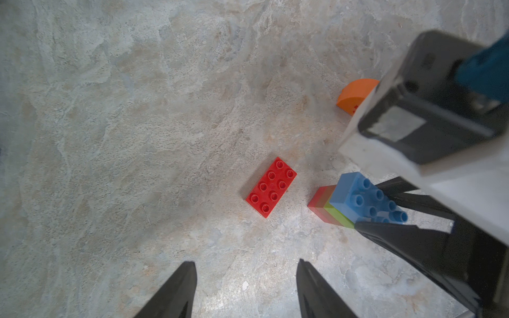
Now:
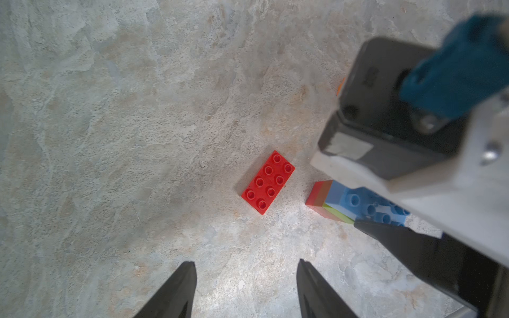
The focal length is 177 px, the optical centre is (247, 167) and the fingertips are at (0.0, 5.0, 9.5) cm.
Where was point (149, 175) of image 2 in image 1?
[159, 180]
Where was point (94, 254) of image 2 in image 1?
[107, 254]
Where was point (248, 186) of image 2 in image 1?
[252, 191]
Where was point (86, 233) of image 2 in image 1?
[99, 234]
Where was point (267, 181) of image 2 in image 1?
[271, 185]
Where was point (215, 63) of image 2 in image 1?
[222, 76]
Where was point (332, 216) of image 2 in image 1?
[333, 220]
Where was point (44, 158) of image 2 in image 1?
[63, 162]
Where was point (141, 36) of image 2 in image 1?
[154, 51]
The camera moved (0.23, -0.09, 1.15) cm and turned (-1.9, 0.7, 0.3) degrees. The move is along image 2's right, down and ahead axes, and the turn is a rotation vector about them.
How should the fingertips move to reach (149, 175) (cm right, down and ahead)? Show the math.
Same point in image 1: (159, 180)
Lens distortion: small
Without the rotation = (159, 180) rotated by (1.9, -0.7, -0.3) degrees = (157, 175)
Parallax in x = 157 - 149 = 8 px, too small to triangulate
Estimated depth ≈ 19.5 cm
Right of the camera = (x - centre x) · depth / focal length = (149 - 247) · 19.5 / 177 = -10.8 cm
Down from the camera = (y - centre y) · depth / focal length = (175 - 167) · 19.5 / 177 = 0.9 cm
From the fingertips = (right, down, depth) - fingertips = (-10.8, 0.9, 19.5) - (0.0, 5.0, 9.5) = (-10.8, -4.1, 10.0) cm
If I closed now, would that point be between the fingertips? no
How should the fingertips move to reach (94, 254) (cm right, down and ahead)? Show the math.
Same point in image 1: (107, 254)
Lens distortion: small
Without the rotation = (107, 254) rotated by (1.9, -0.7, -0.3) degrees = (106, 248)
Parallax in x = 106 - 94 = 12 px
Pixels from centre = 106 - 247 = -141 px
Depth = (focal length · move right - pixels from centre · move ahead) / parallax = (177 · 0.23 - (-141) · 1.15) / 12 = (40.71 - (-162.15)) / 12 = 202.86 / 12 = 16.9 cm
Right of the camera ≈ -14.6 cm
Down from the camera ≈ 7.8 cm
From the fingertips = (right, down, depth) - fingertips = (-14.6, 7.8, 16.9) - (0.0, 5.0, 9.5) = (-14.6, 2.8, 7.4) cm
If I closed now, would that point be between the fingertips? no
